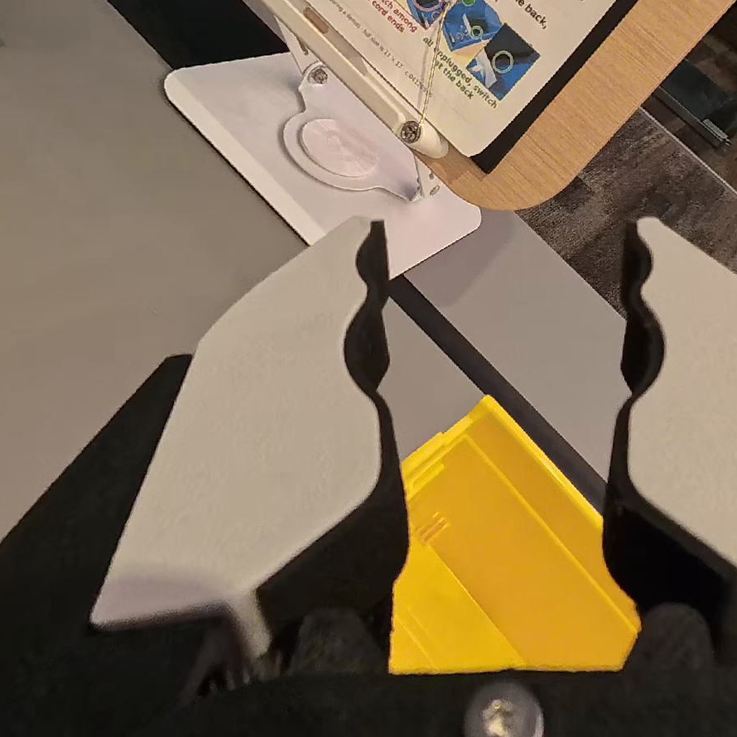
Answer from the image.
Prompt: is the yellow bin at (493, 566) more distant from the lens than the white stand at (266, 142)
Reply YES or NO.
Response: NO

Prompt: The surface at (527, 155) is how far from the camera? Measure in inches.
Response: 13.1in, roughly.

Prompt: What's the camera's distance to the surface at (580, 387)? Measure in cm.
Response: The depth is 48.8cm.

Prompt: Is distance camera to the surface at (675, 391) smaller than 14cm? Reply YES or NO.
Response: YES

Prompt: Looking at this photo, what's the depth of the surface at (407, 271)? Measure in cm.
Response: About 48.4cm.

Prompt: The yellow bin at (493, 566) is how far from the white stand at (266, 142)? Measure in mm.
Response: Around 336mm, point to point.

